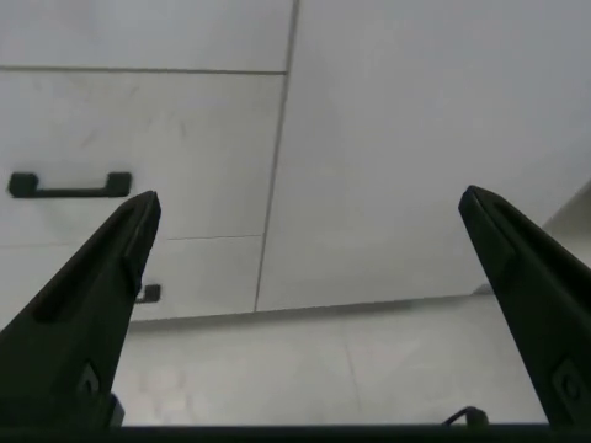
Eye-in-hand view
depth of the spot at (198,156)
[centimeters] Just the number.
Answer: 36.2
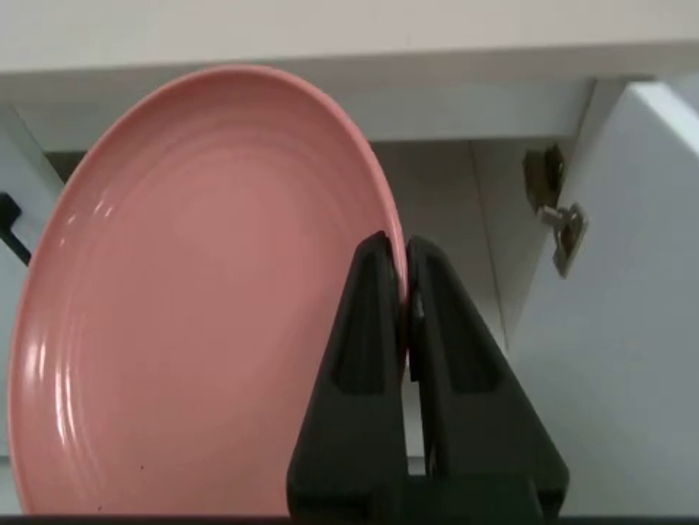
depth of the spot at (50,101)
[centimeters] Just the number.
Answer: 27.3
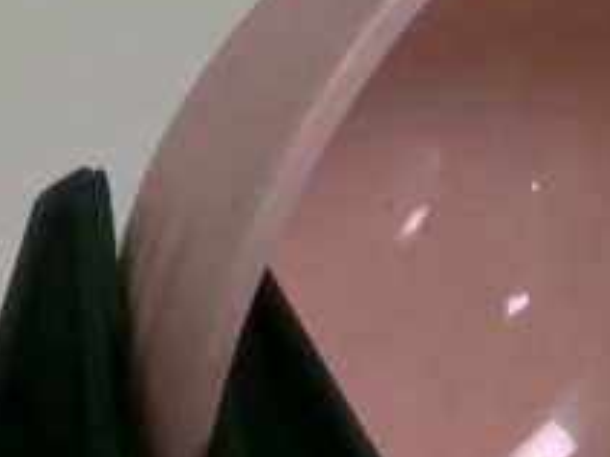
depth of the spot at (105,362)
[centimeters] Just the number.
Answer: 8.4
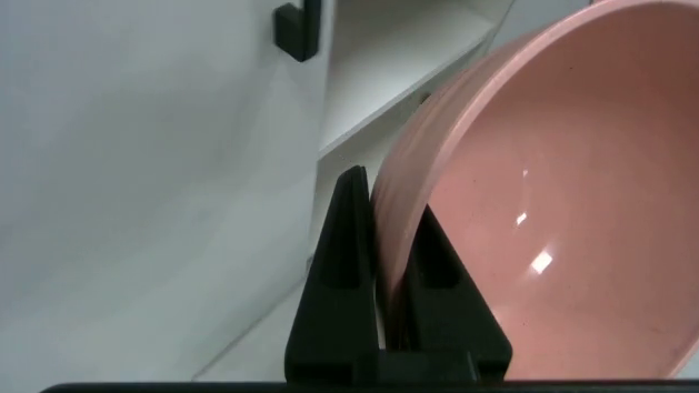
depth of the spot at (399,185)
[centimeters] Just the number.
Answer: 9.2
